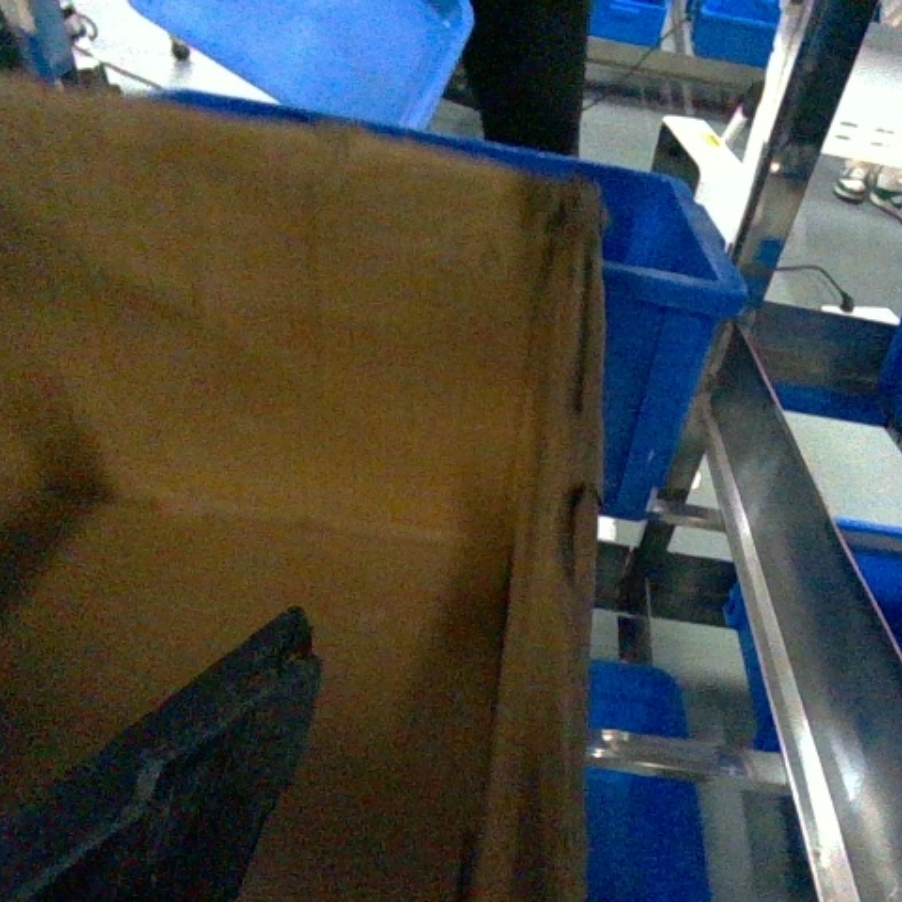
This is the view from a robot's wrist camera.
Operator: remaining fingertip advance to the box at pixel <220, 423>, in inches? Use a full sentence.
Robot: Projected onto the approach axis, the distance from the fingertips to the box at pixel <220, 423> comes to 9.5 in.
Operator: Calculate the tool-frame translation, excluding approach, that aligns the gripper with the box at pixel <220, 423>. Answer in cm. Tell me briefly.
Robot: You'd move 17.3 cm left and 8.9 cm down.
